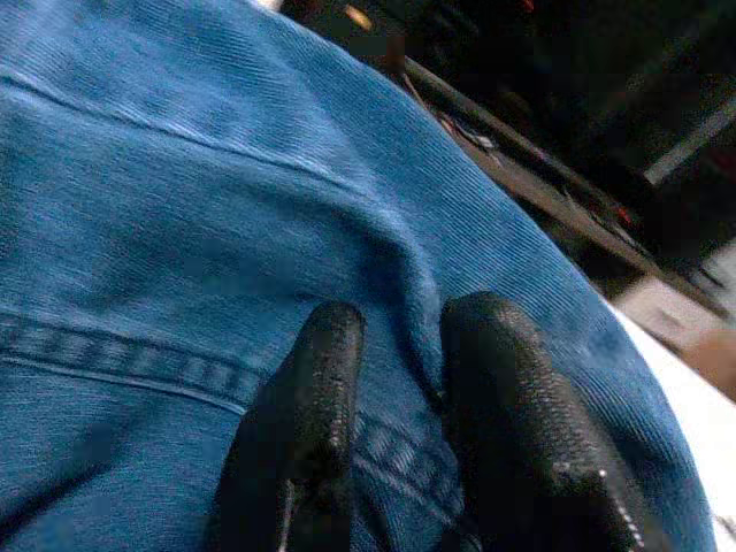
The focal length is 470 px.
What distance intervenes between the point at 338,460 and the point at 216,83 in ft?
0.278

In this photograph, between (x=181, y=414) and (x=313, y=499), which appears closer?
(x=313, y=499)

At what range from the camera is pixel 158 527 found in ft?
0.281

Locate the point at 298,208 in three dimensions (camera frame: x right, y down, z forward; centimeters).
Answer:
(-1.5, -1.3, 10.0)

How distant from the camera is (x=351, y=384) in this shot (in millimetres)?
72

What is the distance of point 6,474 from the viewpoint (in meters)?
0.082

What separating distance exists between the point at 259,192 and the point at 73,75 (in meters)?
0.042

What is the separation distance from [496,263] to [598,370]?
3.1cm

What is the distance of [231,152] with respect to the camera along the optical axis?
9.9cm

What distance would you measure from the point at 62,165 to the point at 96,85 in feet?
0.060

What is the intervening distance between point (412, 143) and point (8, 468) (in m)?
0.101

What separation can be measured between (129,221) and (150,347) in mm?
28

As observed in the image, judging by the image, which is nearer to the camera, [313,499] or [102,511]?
[313,499]

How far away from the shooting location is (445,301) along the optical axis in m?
0.101

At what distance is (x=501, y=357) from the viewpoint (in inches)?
2.85

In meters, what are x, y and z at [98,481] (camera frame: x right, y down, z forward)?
(-0.051, 0.041, 0.088)

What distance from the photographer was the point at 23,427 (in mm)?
86

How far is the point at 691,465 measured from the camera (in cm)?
8.6

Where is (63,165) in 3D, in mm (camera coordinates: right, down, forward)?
(-58, -20, 89)

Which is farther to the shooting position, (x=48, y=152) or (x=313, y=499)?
(x=48, y=152)

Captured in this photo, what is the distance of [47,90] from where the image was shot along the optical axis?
0.089m
